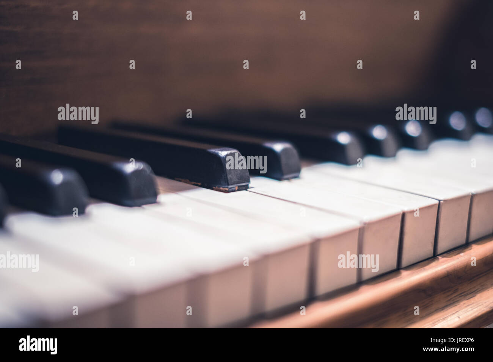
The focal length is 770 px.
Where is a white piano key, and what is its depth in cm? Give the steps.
Pixel: (290, 220)
Endpoints: (158, 177), (355, 269)
Size in the image = √((355 − 158)² + (269 − 177)²) = 217 px
Physical size ≈ 6.8 cm
Depth = focal length × physical size ÷ size in the image = 770 × 6.8 ÷ 217 = 24.1 cm
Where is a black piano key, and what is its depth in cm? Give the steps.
Pixel: (164, 156)
Endpoints: (58, 129), (249, 177)
Size in the image = √((249 − 58)² + (177 − 129)²) = 197 px
Physical size ≈ 7.4 cm
Depth = focal length × physical size ÷ size in the image = 770 × 7.4 ÷ 197 = 28.9 cm
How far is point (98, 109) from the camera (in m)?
0.33
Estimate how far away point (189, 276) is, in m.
0.20
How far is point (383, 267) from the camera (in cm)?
25.4
